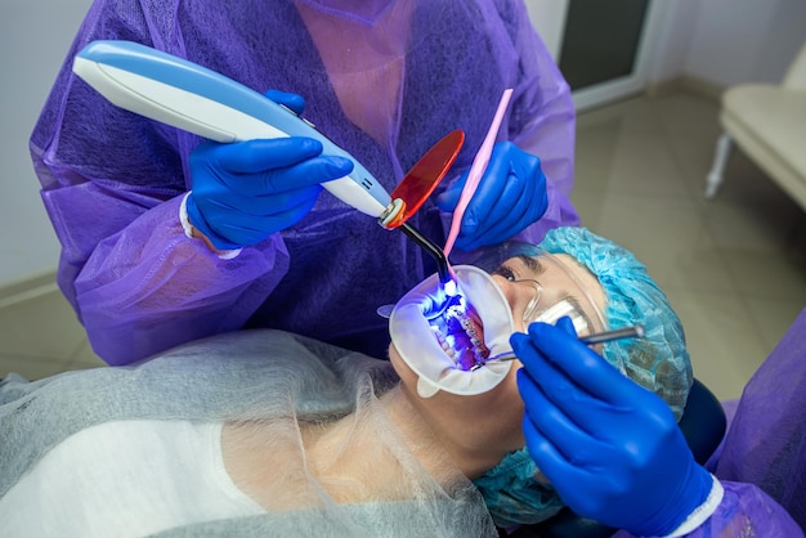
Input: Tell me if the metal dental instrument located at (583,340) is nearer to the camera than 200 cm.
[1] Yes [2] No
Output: 1
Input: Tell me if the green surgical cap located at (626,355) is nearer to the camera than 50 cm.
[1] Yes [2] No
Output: 2
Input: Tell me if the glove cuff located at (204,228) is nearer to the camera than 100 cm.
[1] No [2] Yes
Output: 2
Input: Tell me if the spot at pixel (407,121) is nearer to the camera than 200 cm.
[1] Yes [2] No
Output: 1
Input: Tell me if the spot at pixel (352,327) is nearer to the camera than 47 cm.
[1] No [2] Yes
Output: 1
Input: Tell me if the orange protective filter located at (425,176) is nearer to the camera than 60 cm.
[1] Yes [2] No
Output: 2
